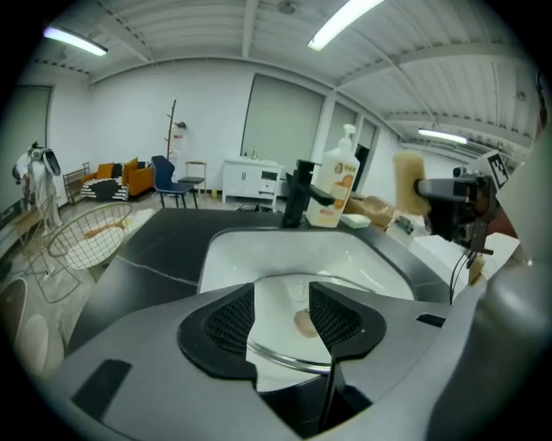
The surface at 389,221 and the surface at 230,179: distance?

Roughly 3.137 m.

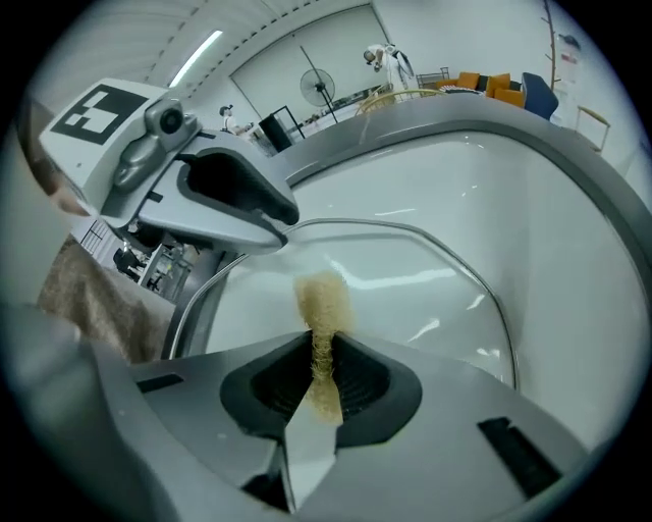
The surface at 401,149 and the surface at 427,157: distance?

Roughly 0.028 m.

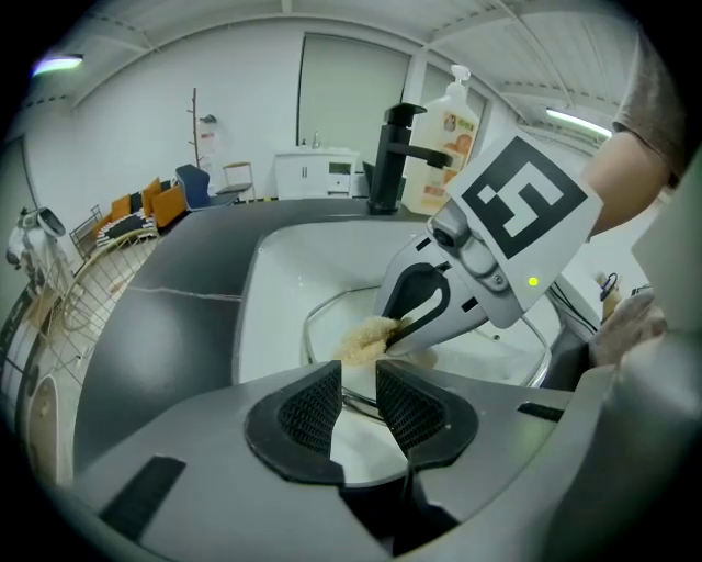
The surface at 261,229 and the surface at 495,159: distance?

Roughly 0.260 m.

